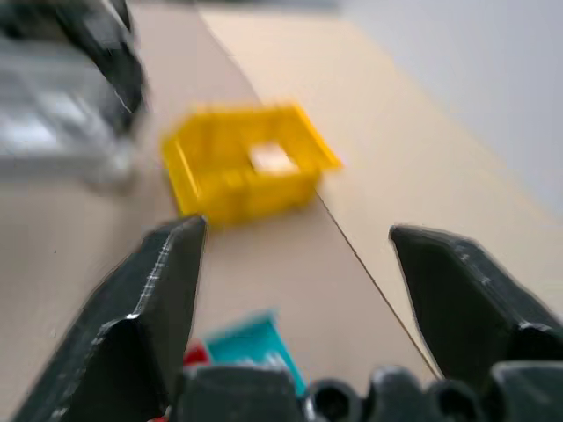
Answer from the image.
**distance the spot at pixel x=138, y=288 and the spot at pixel x=347, y=23
1) 1.564 metres 2) 0.956 metres 3) 2.559 metres 4) 0.584 metres**
2

**Along the viewing direction, how far away is the spot at pixel x=193, y=132?
1) 0.383 metres 2) 0.179 metres**
1

**Distance, the spot at pixel x=404, y=263 to the spot at pixel x=297, y=161?
1) 0.102 metres 2) 0.352 metres 3) 0.190 metres 4) 0.655 metres**
2

